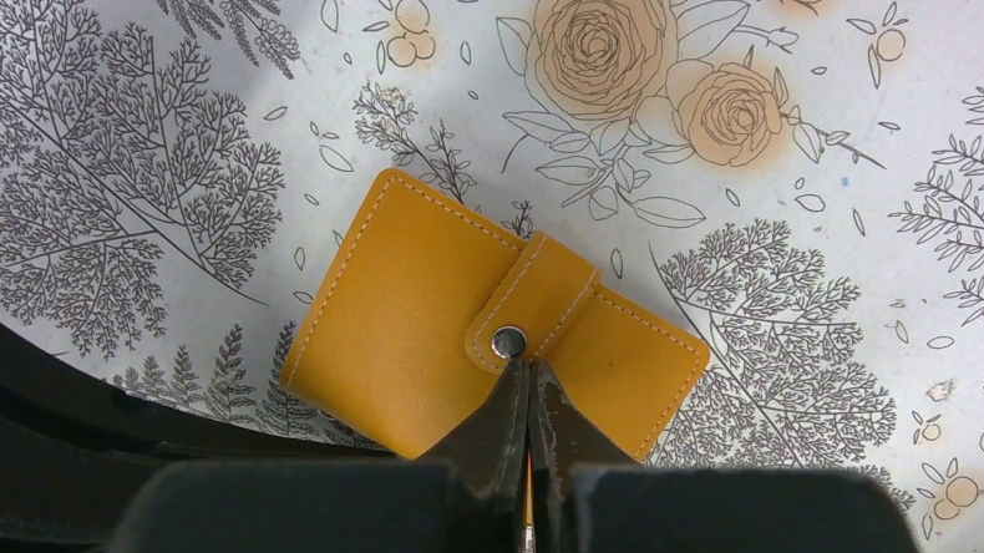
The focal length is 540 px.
Q1. From the fingertips, how far forward (along the gripper axis) is the strap at (552, 280)?
A1. Approx. 0.6 in.

Q2. How far sideways must you move the gripper to be aligned with the strap at (552, 280)?
A2. Right by 0.2 in.

Q3. how far r the fingers from the metal snap at (507, 339)
A3. Approx. 0.5 in.

